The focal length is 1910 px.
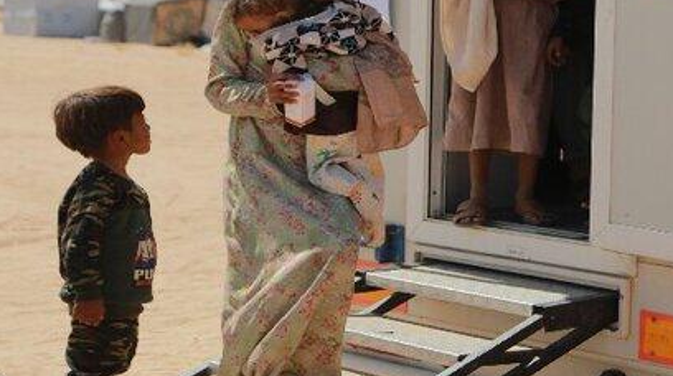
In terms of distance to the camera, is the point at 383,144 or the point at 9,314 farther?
the point at 9,314

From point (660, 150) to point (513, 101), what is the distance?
0.95 metres

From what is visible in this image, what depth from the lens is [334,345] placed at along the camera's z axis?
17.5ft

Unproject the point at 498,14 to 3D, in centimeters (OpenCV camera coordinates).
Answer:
(52, -56, 614)

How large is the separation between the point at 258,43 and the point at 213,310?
387 cm

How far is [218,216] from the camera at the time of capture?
39.5 ft

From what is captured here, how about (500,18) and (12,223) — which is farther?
(12,223)

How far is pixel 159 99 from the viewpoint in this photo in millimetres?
19677

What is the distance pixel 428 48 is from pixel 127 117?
111cm

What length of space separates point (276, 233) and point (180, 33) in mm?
23191

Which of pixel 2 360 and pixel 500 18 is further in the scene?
pixel 2 360

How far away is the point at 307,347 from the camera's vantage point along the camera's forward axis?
5.35 meters

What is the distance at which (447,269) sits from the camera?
19.6 feet

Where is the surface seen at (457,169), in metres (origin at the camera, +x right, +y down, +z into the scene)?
(0.40, -0.06, 6.31)

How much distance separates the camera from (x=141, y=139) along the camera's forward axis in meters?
5.42

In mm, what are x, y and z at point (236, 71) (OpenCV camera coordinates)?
(-279, -326, 5354)

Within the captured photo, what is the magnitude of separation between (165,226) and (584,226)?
590cm

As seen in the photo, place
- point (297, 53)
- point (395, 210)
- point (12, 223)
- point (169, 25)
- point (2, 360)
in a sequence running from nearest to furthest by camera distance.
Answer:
1. point (297, 53)
2. point (395, 210)
3. point (2, 360)
4. point (12, 223)
5. point (169, 25)

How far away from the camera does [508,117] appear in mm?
6071

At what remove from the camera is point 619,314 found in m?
5.40

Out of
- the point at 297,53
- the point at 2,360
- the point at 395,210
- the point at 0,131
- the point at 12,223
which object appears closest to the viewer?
the point at 297,53

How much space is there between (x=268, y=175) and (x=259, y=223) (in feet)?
0.44

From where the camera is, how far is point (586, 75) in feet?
21.7
